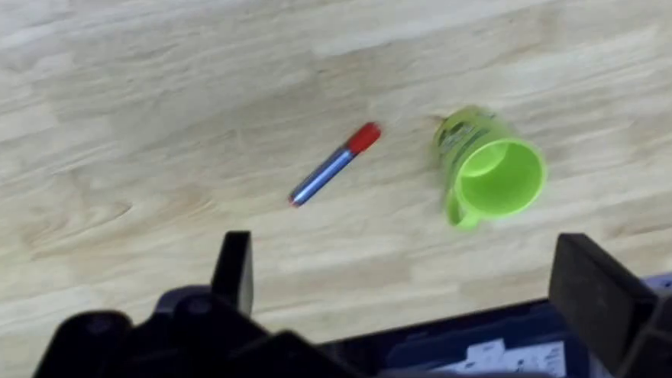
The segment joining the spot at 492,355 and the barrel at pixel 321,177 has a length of 25in.
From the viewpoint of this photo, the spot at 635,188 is 27in away.
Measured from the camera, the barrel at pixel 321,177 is 24in away.
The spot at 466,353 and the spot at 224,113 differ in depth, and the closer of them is the spot at 224,113.
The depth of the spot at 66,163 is 24in.
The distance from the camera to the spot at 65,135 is 23in.
